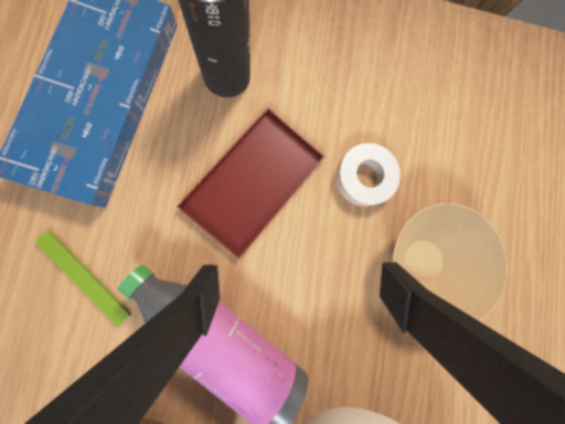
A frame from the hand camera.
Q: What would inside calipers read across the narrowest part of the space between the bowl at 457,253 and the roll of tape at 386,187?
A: 35 millimetres
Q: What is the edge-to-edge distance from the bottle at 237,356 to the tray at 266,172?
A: 44 millimetres
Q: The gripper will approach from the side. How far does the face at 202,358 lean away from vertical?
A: 83 degrees
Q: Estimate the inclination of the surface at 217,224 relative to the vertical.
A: 90 degrees
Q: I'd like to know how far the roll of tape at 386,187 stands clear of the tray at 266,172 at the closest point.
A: 18 millimetres
